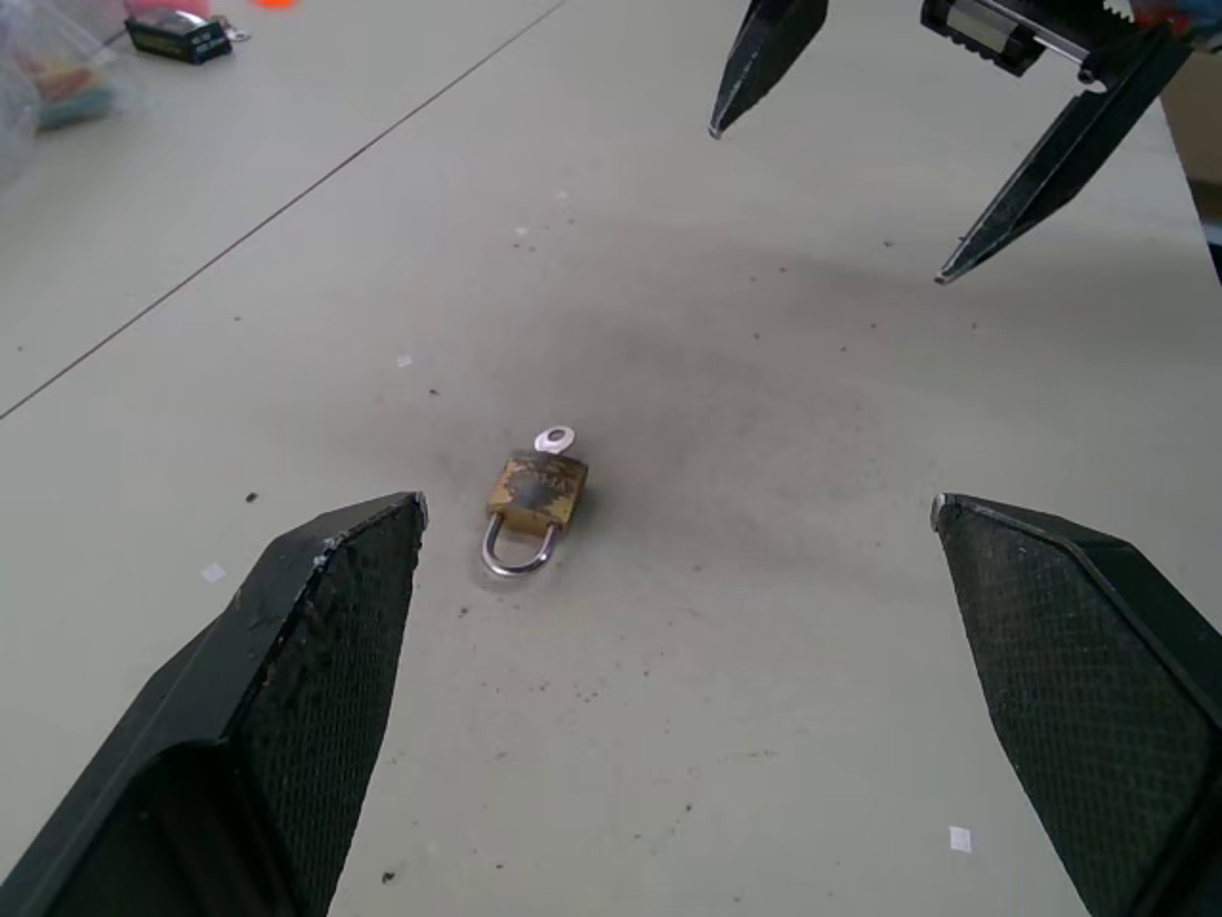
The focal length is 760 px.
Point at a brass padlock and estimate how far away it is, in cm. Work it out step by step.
Pixel: (537, 495)
Endpoints: (496, 483), (570, 520)
Size in the image = sqrt((570 - 496)^2 + (520 - 483)^2) = 83 px
Actual size ≈ 2.3 cm
Depth = focal length * actual size / size in the image = 760 * 2.3 / 83 = 21.1 cm
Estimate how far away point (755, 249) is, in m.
0.307
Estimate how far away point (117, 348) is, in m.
0.252
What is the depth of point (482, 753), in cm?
16.7
